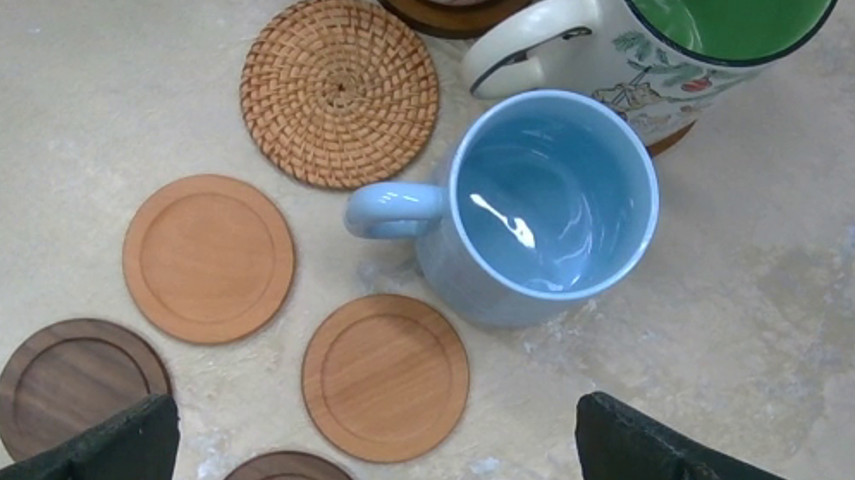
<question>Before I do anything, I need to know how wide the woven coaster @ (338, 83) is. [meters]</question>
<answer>0.108 m</answer>
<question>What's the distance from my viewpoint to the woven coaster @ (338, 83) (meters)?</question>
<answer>0.367 m</answer>
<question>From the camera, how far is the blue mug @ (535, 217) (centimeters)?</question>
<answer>36.7 cm</answer>
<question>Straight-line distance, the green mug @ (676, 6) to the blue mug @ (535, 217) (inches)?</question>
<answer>5.4 in</answer>
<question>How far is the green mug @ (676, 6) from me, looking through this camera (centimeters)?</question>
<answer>36.0 cm</answer>
